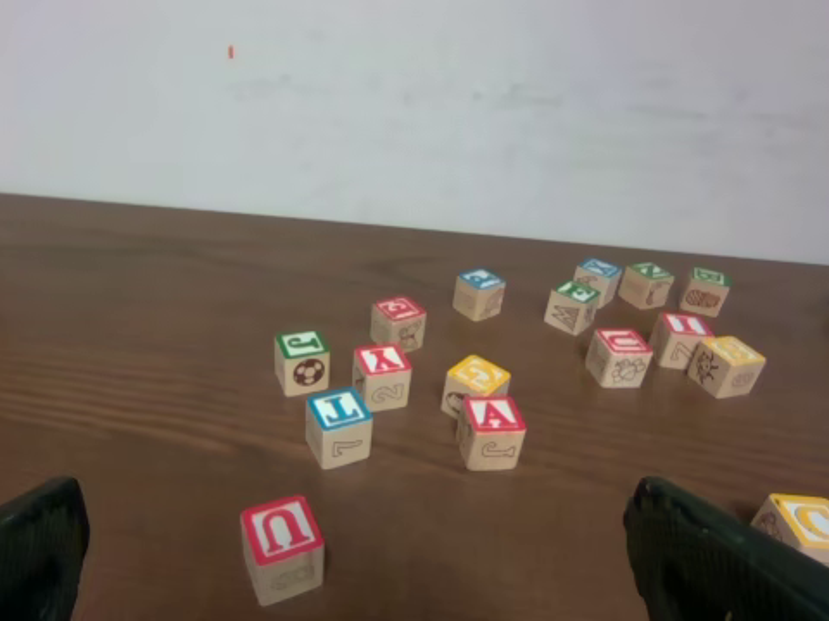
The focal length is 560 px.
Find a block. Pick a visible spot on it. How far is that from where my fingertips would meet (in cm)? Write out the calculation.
Where the fingertips would meet: at (347, 509), depth ≈ 9.5 cm
Block: at (282, 535), depth ≈ 24.5 cm
Forward = object depth - fingertip depth = 24.5 - 9.5 = 15.0 cm
Right of the fingertips ≈ -3.0 cm
Down from the fingertips ≈ 6.5 cm
Distance = √(forward² + right² + down²) = √(15.0² + (-3.0)² + 6.5²) = 16.6 cm
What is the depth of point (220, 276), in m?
0.504
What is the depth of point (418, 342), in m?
0.418
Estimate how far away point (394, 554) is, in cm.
27.3
